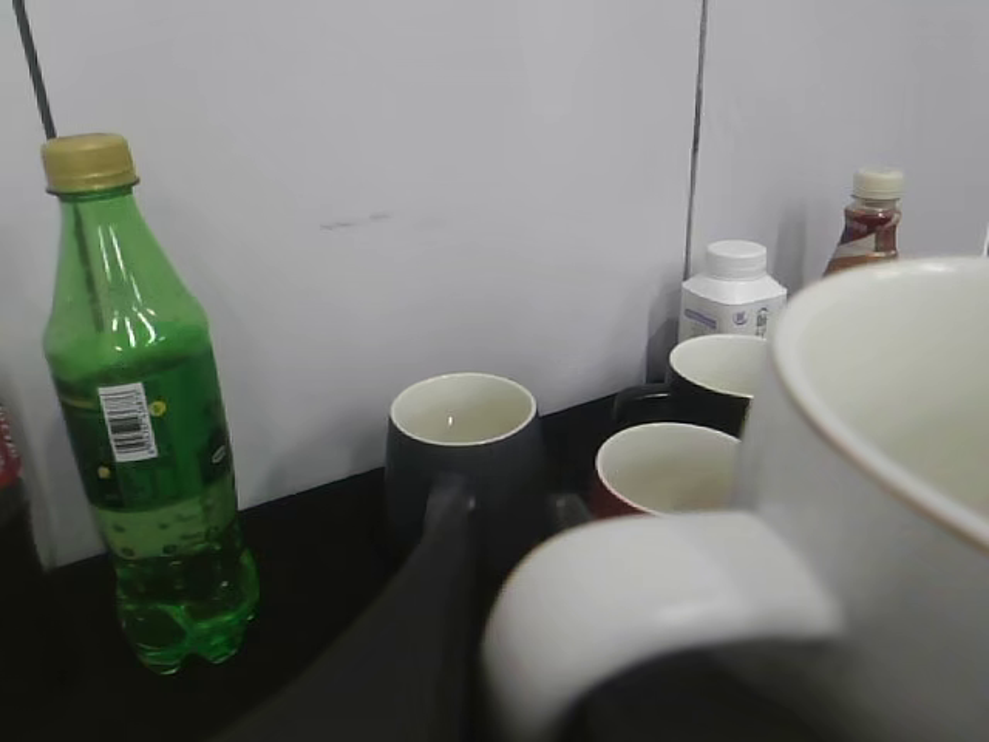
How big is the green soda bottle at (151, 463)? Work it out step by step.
Real size ≈ 22.6 cm
Endpoints: (84, 135), (191, 654)
Size in the image = √((191 - 84)² + (654 - 135)²) = 530 px
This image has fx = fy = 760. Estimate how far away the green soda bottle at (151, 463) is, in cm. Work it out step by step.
Distance from the camera = focal length · real size / size in the image = 760 · 22.6 / 530 = 32.4 cm
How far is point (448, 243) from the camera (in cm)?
47.1
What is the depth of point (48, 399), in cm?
38.9
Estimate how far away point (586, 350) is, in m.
0.555
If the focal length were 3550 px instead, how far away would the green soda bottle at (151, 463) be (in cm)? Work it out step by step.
Distance from the camera = focal length · real size / size in the image = 3550 · 22.6 / 530 = 151.4 cm
